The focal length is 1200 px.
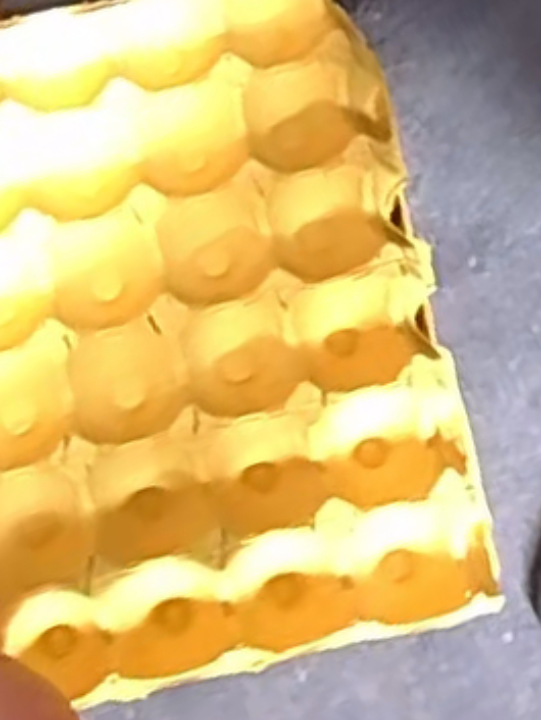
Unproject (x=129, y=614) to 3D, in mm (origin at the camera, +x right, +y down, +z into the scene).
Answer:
(-60, 106, 523)

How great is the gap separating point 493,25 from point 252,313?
275 millimetres

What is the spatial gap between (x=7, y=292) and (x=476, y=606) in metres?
0.246

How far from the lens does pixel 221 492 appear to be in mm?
553

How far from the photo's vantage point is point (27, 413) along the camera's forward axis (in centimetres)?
55.1

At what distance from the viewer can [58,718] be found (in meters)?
0.407

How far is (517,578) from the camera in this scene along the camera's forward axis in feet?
2.166

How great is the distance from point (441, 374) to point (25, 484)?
18.7 cm

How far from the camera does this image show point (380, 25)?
2.264 feet

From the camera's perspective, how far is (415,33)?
689mm

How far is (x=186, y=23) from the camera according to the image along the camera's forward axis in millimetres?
547

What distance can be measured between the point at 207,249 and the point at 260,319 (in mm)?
51

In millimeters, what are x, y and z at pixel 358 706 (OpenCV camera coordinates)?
(45, 176, 647)

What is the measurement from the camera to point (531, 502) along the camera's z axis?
2.181 feet

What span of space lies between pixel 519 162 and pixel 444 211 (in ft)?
0.177

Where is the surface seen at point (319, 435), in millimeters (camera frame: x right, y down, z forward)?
(21, 32, 526)

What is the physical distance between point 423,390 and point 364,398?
0.026 meters

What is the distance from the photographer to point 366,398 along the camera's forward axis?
20.70 inches
